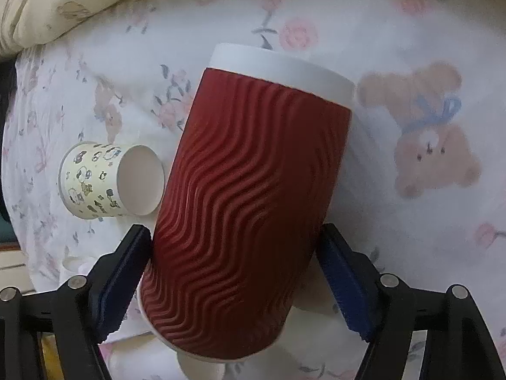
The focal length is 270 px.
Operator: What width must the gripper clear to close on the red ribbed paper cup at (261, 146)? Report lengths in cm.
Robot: 6.1 cm
